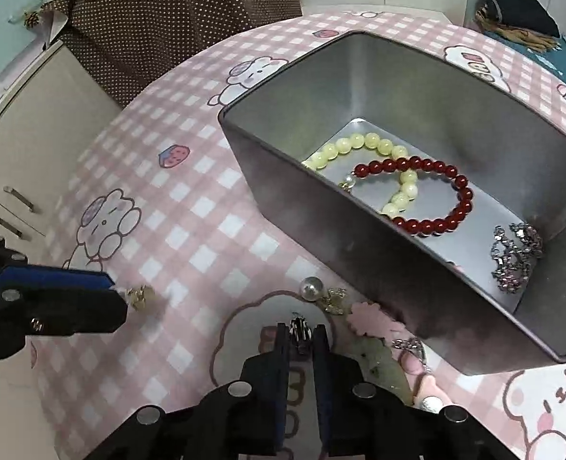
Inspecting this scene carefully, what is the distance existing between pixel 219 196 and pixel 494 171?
0.156 meters

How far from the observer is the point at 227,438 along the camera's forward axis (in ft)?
0.188

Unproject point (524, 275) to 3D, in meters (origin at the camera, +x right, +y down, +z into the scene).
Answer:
(0.124, 0.020, 0.114)

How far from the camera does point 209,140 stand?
200 millimetres

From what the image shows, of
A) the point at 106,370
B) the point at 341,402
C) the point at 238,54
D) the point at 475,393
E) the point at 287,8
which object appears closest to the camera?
the point at 341,402

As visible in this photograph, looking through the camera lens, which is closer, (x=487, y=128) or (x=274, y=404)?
(x=274, y=404)

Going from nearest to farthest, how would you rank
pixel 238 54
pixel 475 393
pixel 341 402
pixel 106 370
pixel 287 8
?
pixel 341 402
pixel 475 393
pixel 106 370
pixel 238 54
pixel 287 8

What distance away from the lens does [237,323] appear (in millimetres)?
135

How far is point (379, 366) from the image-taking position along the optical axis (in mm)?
109

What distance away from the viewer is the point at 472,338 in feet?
0.249

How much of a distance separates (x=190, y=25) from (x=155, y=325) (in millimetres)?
631

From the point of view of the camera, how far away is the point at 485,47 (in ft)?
0.722

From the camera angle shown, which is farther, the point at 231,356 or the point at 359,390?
the point at 231,356

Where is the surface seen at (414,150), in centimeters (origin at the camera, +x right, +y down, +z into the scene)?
(7.8, -4.9, 16.2)

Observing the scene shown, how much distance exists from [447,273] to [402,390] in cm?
6.7

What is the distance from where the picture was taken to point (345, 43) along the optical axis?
0.421 feet

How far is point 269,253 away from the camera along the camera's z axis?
0.149 m

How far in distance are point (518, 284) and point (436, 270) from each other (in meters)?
0.092

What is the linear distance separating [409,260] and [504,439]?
109mm

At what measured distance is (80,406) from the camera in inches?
4.92

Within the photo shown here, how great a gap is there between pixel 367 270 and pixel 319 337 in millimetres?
31

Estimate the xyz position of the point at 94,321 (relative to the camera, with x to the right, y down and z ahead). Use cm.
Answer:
(-7.0, 3.1, 8.9)
